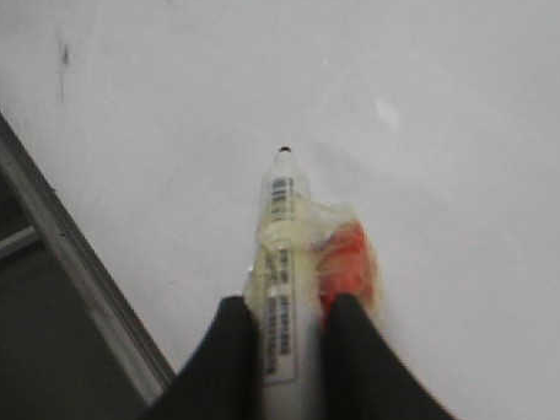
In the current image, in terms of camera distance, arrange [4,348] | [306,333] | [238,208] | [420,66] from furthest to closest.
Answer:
[4,348] > [238,208] > [420,66] > [306,333]

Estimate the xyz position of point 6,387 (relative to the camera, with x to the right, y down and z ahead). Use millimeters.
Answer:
(-514, 332, 1175)

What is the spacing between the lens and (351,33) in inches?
8.19

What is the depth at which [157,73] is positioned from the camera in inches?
10.45

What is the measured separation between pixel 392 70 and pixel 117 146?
0.139 meters

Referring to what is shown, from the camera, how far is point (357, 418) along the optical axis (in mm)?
77

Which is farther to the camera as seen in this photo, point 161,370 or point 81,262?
point 81,262

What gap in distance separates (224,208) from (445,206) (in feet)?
0.299

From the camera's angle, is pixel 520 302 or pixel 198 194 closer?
pixel 520 302

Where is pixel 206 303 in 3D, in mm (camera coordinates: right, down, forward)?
(-29, 37, 242)

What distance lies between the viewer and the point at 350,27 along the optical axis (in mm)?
209

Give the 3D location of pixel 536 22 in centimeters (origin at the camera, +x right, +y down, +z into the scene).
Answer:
(7.4, -5.4, 17.1)

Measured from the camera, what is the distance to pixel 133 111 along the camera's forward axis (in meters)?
0.273

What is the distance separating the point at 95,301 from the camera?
0.904 ft

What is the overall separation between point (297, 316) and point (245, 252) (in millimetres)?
128

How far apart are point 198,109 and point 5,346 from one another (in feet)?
3.719

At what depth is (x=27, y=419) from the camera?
1139mm

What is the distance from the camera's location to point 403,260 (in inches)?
7.57

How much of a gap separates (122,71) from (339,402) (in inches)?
8.85

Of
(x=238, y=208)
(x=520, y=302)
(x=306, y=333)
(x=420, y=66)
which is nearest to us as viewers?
(x=306, y=333)

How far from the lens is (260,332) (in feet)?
0.330

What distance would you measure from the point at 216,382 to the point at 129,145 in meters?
0.206

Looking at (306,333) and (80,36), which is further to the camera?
(80,36)
